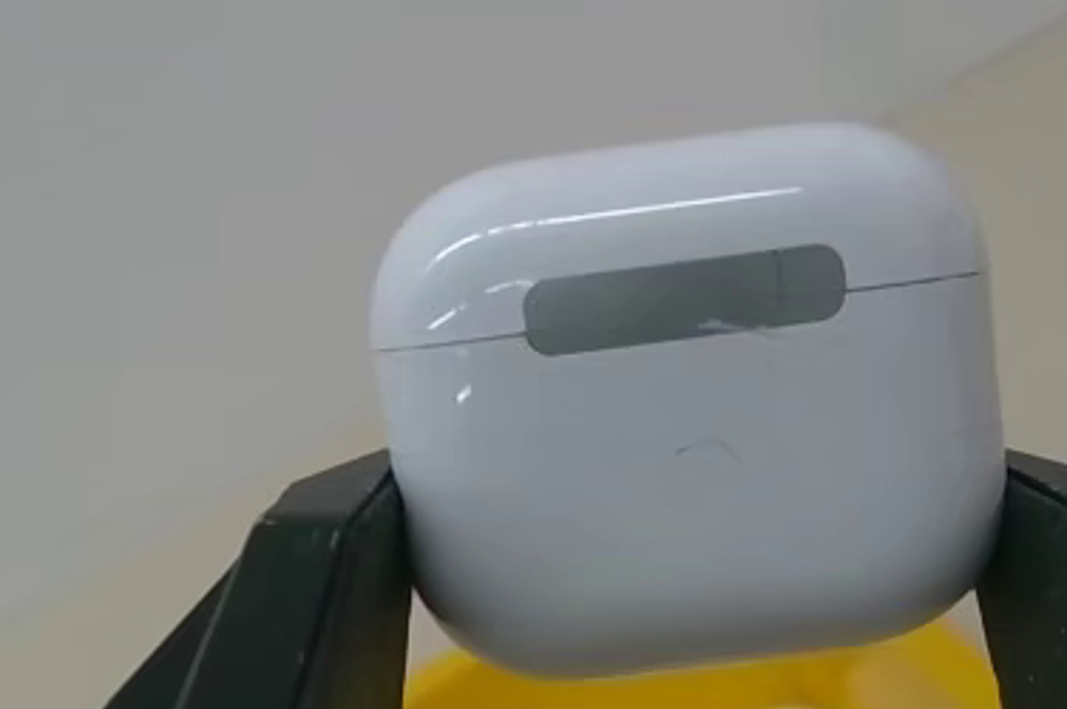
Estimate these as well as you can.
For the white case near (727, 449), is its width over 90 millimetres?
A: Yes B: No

B

